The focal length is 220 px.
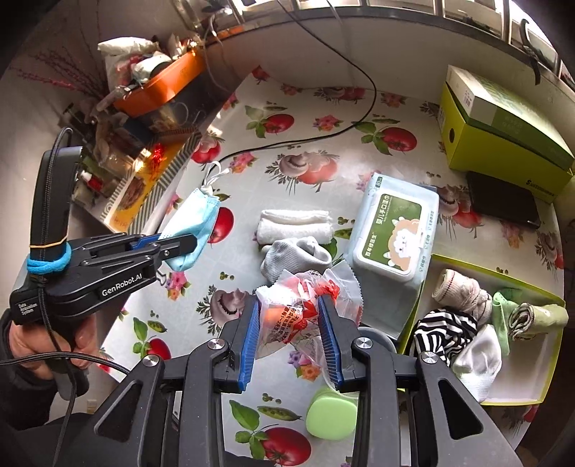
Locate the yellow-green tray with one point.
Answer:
(543, 387)

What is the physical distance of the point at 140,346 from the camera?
31.0 cm

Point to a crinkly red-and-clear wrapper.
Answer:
(298,309)

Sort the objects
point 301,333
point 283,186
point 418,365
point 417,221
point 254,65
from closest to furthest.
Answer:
point 418,365, point 301,333, point 417,221, point 283,186, point 254,65

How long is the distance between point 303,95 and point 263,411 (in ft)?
2.035

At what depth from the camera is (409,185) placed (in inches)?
8.92

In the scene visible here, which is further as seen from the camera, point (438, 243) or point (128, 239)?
point (438, 243)

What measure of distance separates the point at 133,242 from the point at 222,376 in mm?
172

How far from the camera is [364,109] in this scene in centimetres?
37.7

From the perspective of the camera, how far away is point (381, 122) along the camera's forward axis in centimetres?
35.1

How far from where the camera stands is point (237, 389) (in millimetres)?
66

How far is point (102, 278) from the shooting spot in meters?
0.097

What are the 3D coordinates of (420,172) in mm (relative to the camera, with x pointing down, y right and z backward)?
(-112, 210, -290)

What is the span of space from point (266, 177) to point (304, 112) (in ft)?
0.624

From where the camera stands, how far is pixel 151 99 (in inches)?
14.94

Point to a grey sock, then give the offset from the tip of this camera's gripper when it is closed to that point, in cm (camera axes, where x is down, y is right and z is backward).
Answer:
[298,257], offset (-2.2, 1.2, -11.0)

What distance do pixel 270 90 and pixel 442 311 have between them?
1.828 feet

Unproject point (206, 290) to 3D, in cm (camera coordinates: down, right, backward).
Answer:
(7.0, -12.3, -31.6)

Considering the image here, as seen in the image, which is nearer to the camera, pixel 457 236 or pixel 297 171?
pixel 457 236

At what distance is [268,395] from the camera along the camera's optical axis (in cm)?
23.2
